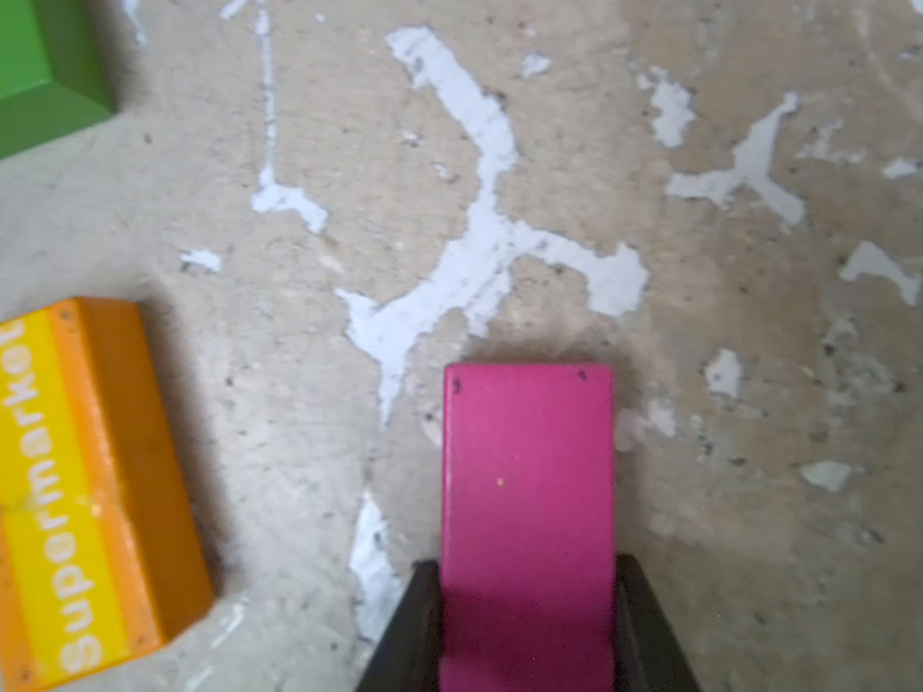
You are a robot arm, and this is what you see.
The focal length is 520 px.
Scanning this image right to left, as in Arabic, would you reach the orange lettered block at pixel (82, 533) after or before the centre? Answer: after
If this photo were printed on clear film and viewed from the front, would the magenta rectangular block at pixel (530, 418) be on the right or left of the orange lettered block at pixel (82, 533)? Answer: right
